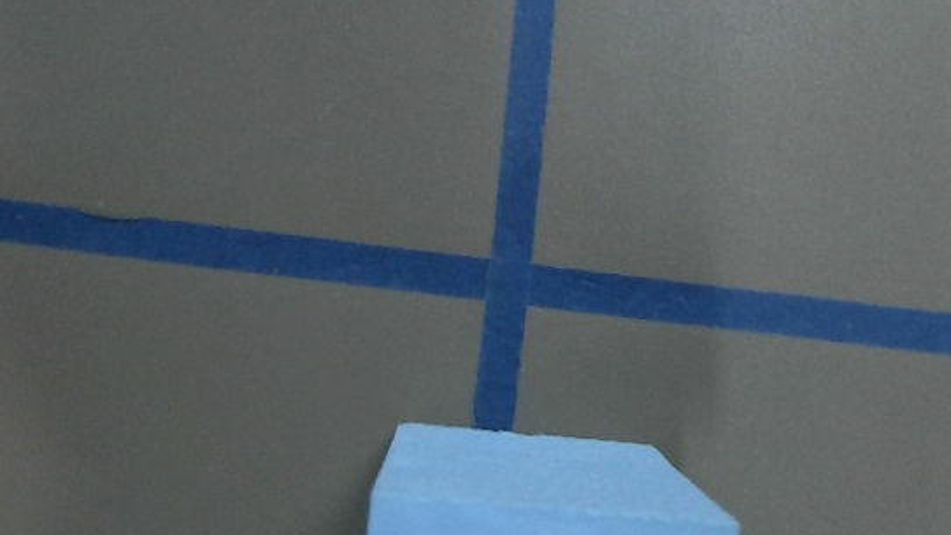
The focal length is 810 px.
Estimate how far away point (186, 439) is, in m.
0.185
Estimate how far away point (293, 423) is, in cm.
18.6
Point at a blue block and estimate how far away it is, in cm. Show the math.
Pixel: (488, 520)
Endpoints: (371, 518), (732, 518)
Apparent size = 732 - 371 = 361 px
Physical size ≈ 5.8 cm
Depth = focal length × physical size / apparent size = 810 × 5.8 / 361 = 13.0 cm
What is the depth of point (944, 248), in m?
0.194
